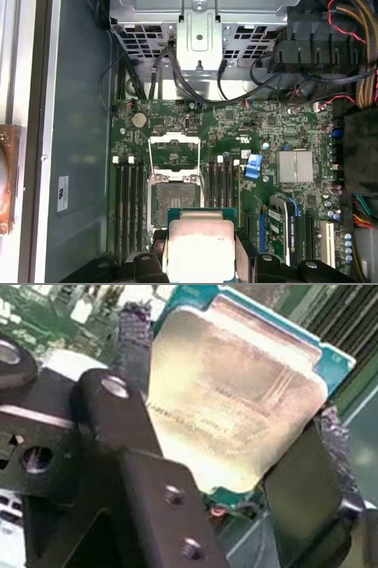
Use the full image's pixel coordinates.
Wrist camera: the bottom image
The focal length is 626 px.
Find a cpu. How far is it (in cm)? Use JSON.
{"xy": [225, 376], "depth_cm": 14.2}
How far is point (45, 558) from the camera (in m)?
0.107
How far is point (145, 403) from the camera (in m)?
0.111
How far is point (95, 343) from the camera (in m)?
0.319
